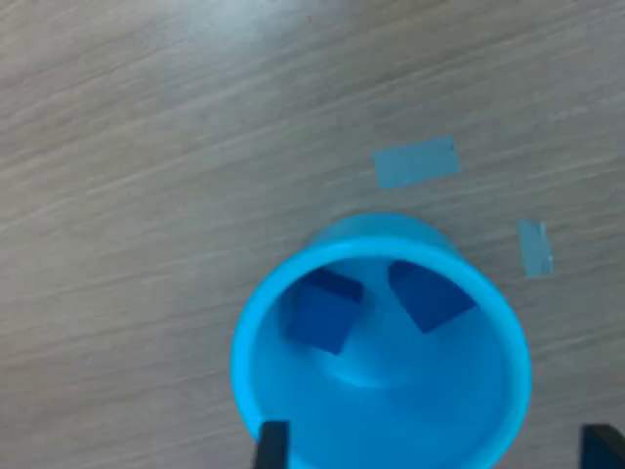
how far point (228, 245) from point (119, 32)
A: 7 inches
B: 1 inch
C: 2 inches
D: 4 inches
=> D
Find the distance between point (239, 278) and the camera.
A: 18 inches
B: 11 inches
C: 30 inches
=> B
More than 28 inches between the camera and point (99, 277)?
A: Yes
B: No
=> B
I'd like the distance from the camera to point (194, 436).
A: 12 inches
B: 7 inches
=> A
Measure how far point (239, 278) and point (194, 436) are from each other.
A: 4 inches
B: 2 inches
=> A
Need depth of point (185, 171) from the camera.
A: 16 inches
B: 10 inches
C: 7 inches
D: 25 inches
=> B
